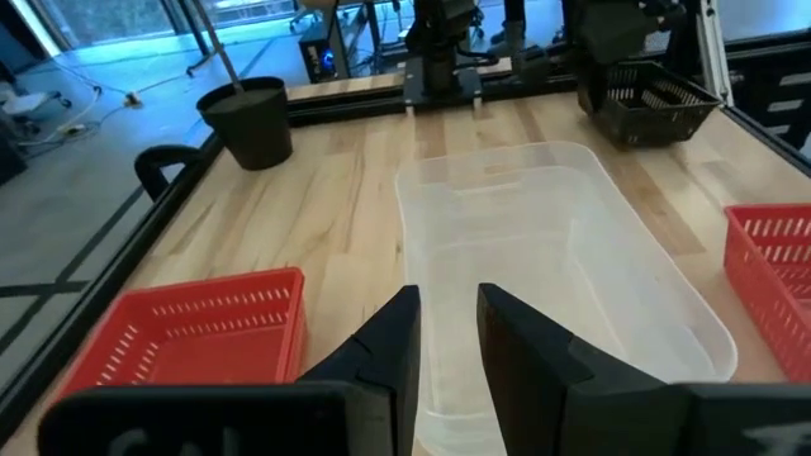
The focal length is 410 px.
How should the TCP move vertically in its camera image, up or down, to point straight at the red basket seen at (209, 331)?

down

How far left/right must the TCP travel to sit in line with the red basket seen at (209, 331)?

left by 18.5 cm

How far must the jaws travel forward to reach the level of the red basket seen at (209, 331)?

around 20.8 cm

